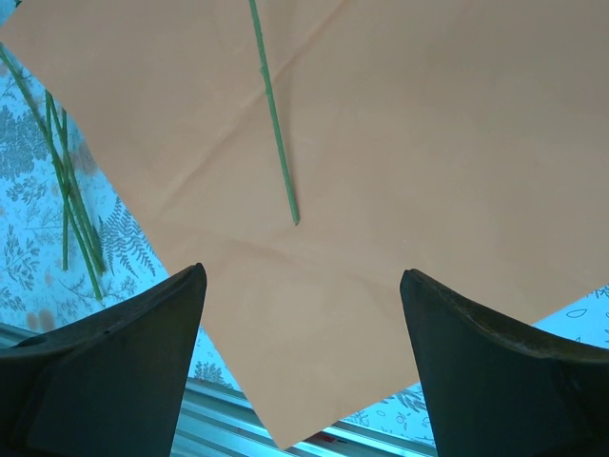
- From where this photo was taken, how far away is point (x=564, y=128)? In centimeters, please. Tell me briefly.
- Around 24.0 centimeters.
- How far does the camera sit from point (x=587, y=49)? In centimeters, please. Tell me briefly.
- 23.0 centimeters from the camera.
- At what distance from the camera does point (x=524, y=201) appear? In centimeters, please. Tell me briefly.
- About 25.5 centimeters.
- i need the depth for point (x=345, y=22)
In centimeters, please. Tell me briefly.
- 29.6 centimeters from the camera.
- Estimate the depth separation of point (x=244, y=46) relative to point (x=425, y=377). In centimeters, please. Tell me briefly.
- by 22.0 centimeters
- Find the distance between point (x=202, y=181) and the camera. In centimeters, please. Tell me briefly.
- Close to 38.0 centimeters.
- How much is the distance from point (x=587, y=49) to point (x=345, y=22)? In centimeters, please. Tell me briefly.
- Around 16.6 centimeters.
